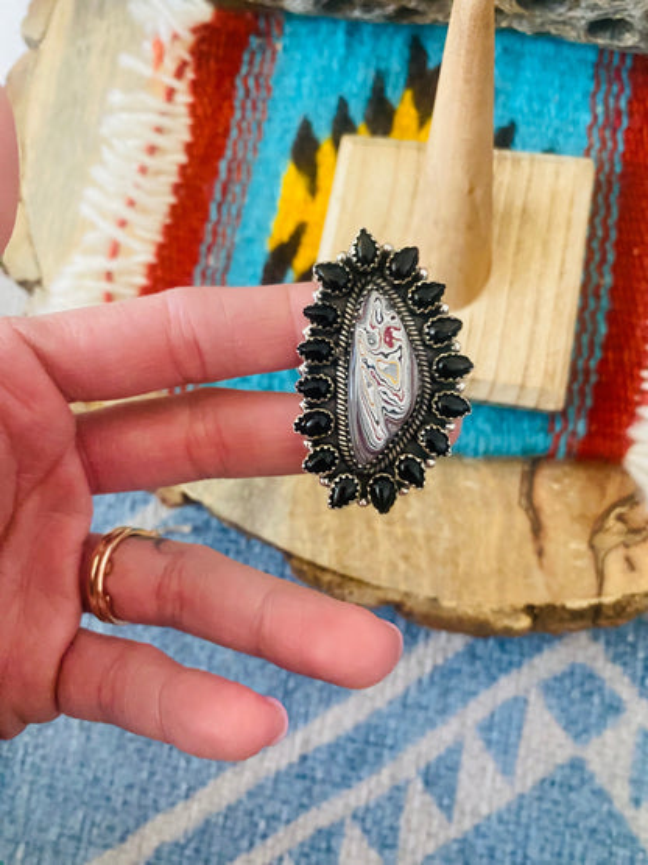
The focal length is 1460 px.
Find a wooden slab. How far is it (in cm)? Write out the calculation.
Position in the image: (519, 257)
Opposite edges: (345, 136), (572, 342)
Apparent size = √((572 − 345)² + (342 − 136)²) = 307 px
True size ≈ 7.7 cm
Distance from the camera = focal length × true size / apparent size = 1460 × 7.7 / 307 = 36.6 cm
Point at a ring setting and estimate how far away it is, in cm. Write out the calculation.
Position in the image: (379, 376)
Opposite edges: (376, 507), (385, 245)
Apparent size = √((385 − 376)² + (507 − 245)²) = 262 px
True size ≈ 5.7 cm
Distance from the camera = focal length × true size / apparent size = 1460 × 5.7 / 262 = 31.8 cm
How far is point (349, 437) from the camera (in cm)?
31.6
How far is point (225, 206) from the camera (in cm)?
40.3
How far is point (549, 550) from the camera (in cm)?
36.3
